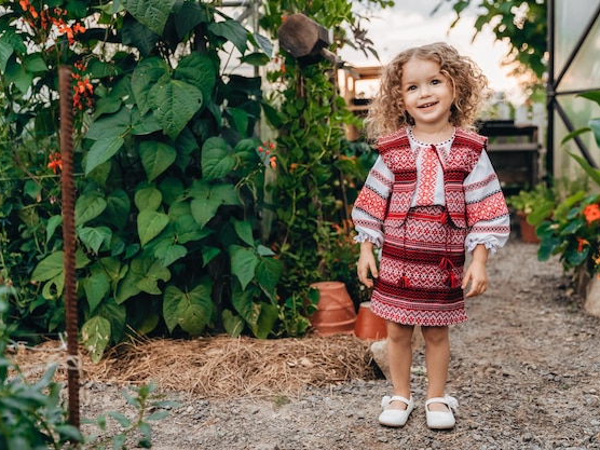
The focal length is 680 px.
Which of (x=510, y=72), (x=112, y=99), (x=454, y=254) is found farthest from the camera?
(x=510, y=72)

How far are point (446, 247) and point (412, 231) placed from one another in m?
0.11

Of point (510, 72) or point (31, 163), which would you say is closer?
point (31, 163)

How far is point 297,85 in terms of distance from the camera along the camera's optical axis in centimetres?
310

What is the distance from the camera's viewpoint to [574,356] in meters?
2.80

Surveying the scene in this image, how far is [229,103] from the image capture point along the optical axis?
274 centimetres

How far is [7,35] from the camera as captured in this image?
242cm

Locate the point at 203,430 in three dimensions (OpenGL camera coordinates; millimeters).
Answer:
(-290, -616, -2057)

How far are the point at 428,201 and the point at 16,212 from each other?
5.50 ft

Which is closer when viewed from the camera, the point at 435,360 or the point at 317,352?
the point at 435,360

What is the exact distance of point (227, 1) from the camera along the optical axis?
122 inches

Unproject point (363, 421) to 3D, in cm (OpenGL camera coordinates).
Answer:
(20, -61, -211)

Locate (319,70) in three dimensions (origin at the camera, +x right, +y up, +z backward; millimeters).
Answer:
(90, 699, -3093)

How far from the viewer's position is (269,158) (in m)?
3.14

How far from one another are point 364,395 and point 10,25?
6.11 feet

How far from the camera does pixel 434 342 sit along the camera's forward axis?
2.10 meters

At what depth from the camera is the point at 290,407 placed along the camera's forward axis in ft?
7.36

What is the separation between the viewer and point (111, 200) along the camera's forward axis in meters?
2.54

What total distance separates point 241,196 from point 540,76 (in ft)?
16.3

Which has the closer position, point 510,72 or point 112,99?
point 112,99

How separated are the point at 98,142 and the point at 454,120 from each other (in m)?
1.20

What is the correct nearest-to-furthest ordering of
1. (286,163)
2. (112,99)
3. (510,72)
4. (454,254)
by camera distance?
(454,254) < (112,99) < (286,163) < (510,72)

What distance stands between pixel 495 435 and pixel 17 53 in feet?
6.83
